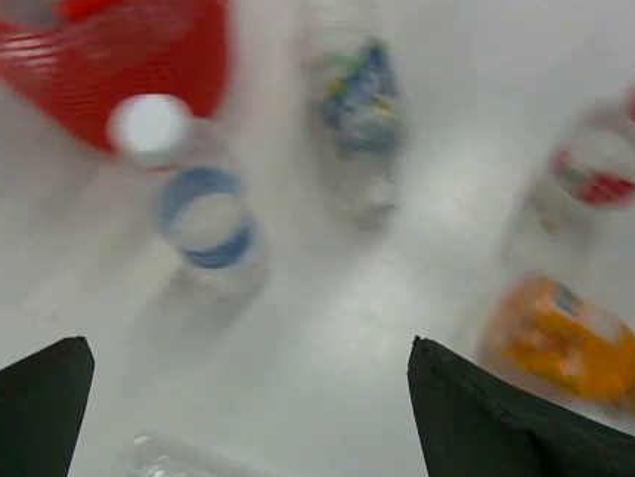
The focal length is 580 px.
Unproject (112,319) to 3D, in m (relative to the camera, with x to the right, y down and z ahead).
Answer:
(-0.166, 0.066, 0.455)

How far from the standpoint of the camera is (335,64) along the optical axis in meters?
0.45

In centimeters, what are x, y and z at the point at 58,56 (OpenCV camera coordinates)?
(-14.7, -10.3, 32.4)

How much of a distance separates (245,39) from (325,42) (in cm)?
11.2

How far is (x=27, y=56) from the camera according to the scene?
12.45 inches

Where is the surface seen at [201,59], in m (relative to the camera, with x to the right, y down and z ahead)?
(-0.089, -0.136, 0.447)

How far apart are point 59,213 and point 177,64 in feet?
0.58

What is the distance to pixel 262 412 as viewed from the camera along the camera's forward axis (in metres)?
0.43

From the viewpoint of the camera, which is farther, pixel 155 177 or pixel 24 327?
pixel 24 327

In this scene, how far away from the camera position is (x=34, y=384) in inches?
4.31

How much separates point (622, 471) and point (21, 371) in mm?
106

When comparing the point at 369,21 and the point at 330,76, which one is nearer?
the point at 330,76

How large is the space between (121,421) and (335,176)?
0.855 ft

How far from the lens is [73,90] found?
368 millimetres

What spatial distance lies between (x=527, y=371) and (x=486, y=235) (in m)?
0.12

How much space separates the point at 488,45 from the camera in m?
0.52

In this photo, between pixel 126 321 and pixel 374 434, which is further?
pixel 126 321

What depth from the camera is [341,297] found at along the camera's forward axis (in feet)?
1.49

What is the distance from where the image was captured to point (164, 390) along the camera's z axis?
43.6 cm

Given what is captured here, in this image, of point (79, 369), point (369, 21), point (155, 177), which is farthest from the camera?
point (369, 21)

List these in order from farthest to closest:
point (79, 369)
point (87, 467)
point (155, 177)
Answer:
point (87, 467)
point (155, 177)
point (79, 369)

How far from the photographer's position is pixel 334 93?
0.44 metres

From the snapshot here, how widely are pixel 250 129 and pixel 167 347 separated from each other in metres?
0.20
